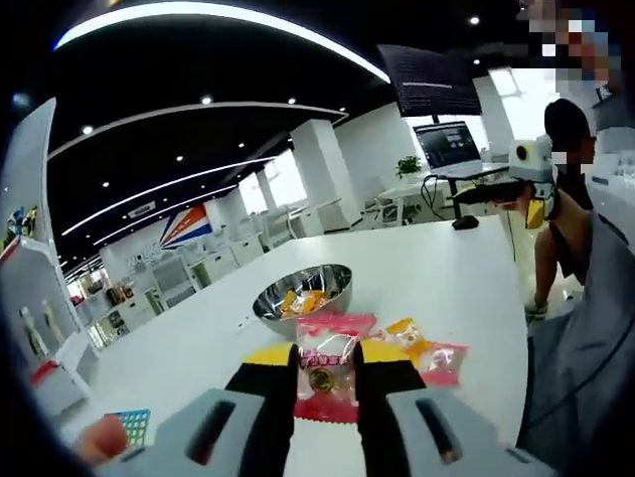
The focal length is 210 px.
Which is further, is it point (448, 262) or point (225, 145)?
point (225, 145)

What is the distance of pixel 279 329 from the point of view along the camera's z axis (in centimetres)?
32.0

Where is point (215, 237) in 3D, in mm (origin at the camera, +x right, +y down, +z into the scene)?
(-1201, -9, 2309)

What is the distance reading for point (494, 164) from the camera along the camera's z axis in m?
0.663

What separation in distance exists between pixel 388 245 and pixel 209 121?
3719 mm

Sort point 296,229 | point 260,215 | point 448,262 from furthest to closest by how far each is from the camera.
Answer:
point 296,229
point 260,215
point 448,262

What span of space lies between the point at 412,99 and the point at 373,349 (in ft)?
3.035

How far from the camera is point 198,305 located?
0.737m

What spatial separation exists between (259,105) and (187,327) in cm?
340.7

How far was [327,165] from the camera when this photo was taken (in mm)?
4319

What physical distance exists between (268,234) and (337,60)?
9.443 feet

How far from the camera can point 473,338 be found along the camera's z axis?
0.220 m

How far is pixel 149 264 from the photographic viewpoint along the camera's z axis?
164.2cm

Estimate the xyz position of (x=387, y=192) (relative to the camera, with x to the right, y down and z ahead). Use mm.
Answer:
(805, -529, 2310)

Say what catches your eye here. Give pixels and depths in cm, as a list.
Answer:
- white table (440,268): 44.0 cm
- pink marshmallow packet (327,370): 8.9 cm
- bowl (302,295): 43.9 cm

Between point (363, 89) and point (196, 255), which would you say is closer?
point (196, 255)

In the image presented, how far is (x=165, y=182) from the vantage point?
157.89 inches

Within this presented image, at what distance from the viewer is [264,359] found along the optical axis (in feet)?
0.275
